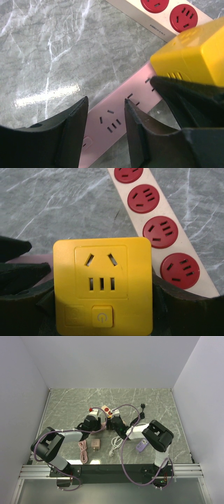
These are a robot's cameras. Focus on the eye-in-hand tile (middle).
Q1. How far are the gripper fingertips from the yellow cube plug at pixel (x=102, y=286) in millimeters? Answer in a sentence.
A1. The distance from the fingertips to the yellow cube plug at pixel (x=102, y=286) is 67 mm.

